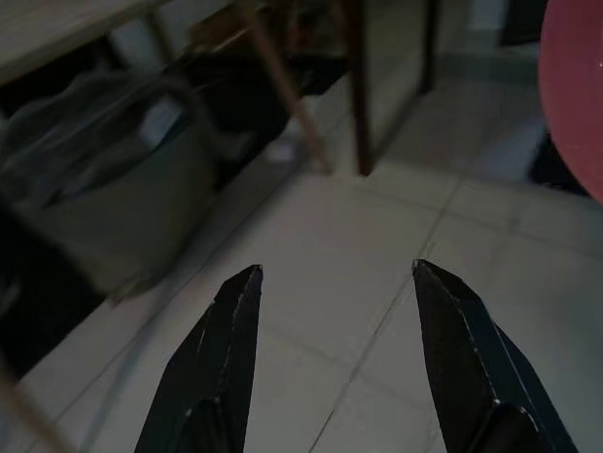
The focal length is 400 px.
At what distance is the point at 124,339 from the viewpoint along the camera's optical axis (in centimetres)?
98.3

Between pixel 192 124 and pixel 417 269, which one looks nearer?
pixel 417 269

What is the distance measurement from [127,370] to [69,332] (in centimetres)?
23.1

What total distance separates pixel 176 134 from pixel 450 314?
95.5 centimetres

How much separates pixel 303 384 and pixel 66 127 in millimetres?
804

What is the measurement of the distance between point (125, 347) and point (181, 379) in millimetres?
1019

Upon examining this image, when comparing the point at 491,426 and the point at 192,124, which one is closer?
the point at 491,426

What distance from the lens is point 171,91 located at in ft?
3.321

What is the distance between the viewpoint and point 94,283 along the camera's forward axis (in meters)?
1.060

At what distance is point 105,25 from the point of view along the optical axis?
0.608m

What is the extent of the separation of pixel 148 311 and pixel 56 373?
0.794 ft

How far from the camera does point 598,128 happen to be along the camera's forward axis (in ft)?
0.670

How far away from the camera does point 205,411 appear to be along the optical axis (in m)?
0.067

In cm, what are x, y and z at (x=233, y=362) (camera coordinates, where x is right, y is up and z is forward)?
(-1.3, -2.7, 7.8)

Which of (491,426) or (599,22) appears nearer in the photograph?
(491,426)

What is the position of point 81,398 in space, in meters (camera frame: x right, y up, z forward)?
(-0.494, -0.386, 0.890)

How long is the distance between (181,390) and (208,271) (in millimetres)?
1058

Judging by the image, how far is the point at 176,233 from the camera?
3.428ft

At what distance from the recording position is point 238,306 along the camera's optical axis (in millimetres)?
85

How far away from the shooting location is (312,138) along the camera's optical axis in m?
1.188

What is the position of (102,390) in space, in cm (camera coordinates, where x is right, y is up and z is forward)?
(-44.9, -36.9, 89.6)

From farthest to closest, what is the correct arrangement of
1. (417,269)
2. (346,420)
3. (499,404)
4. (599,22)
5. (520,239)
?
(520,239) > (346,420) > (599,22) > (417,269) > (499,404)

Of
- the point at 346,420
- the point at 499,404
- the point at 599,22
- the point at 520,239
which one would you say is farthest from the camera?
the point at 520,239
